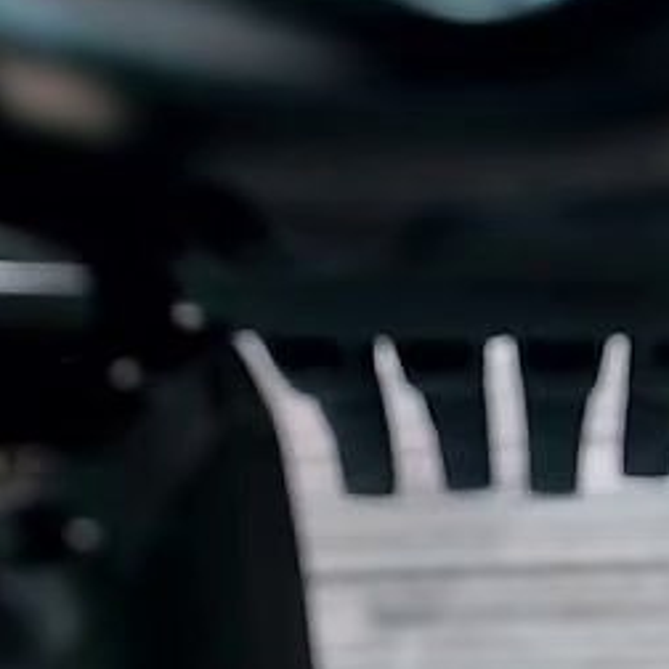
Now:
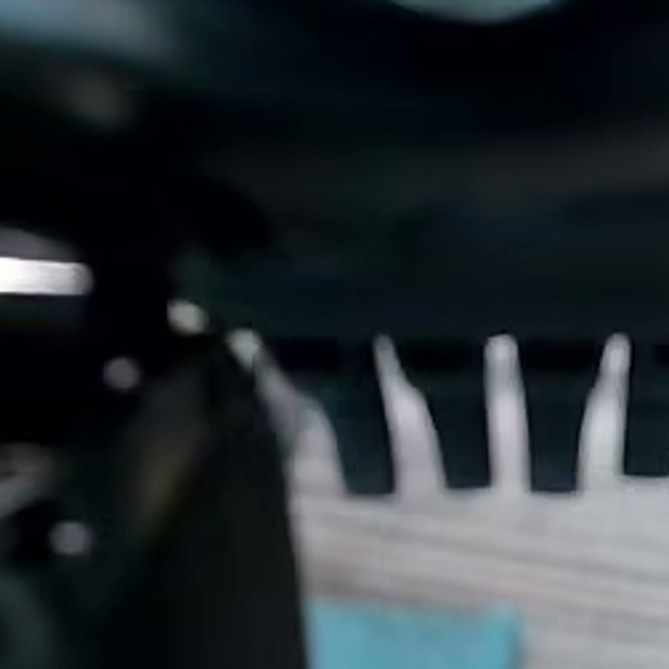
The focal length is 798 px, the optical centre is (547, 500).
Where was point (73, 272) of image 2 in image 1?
on the gripper
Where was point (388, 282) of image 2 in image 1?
on the gripper
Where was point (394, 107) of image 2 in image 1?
on the gripper
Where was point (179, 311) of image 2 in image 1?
on the gripper
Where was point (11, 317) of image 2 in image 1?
on the gripper
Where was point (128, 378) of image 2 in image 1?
on the gripper
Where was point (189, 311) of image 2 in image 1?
on the gripper
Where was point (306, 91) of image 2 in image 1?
on the gripper
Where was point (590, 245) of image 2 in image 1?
on the gripper
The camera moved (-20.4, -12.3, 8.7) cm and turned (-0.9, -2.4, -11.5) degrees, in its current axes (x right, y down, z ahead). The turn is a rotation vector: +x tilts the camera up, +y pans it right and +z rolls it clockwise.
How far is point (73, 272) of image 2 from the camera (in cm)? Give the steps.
In image 1: it moves with the camera, so can't triangulate
Estimated depth ≈ 7.4 cm
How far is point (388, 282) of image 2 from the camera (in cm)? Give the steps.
In image 1: it moves with the camera, so can't triangulate
Estimated depth ≈ 7.2 cm
